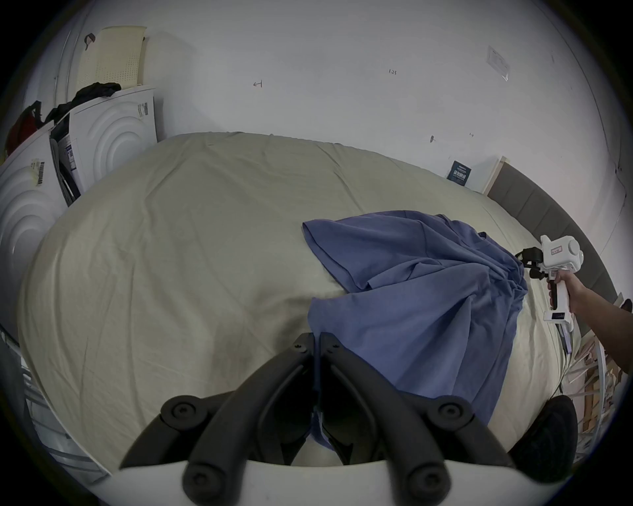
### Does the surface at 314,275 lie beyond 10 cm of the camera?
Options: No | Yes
Yes

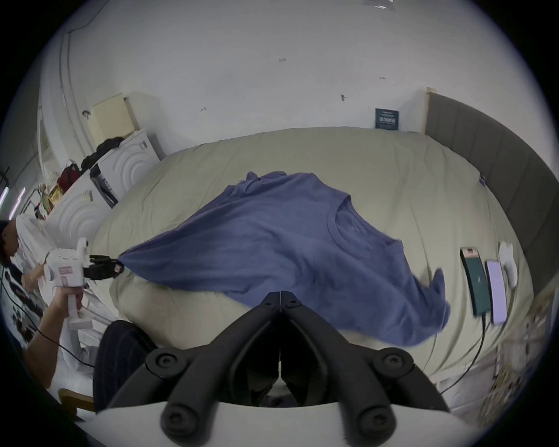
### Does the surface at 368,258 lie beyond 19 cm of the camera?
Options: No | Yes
Yes

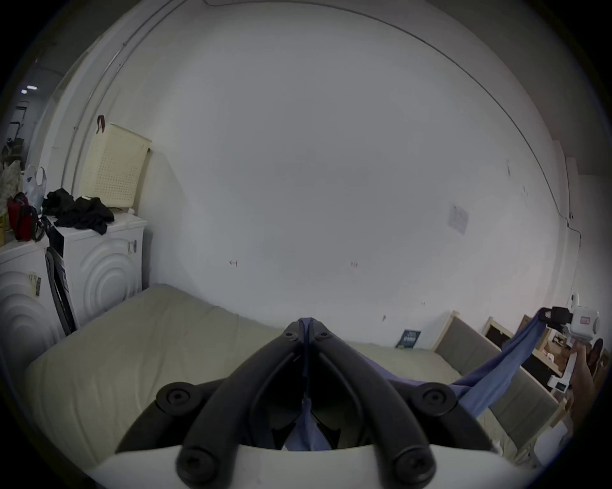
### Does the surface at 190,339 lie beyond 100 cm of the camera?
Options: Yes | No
No

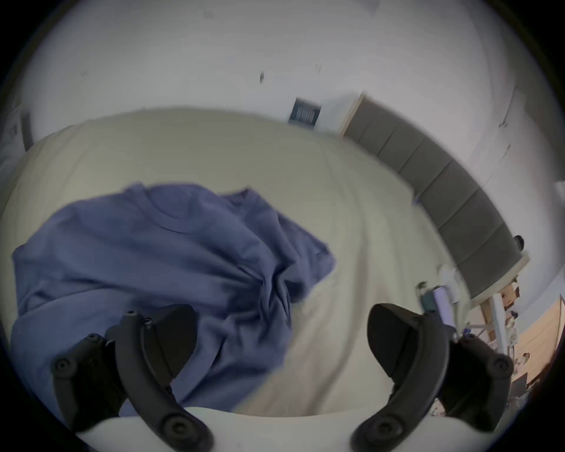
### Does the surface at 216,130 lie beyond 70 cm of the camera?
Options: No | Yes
No

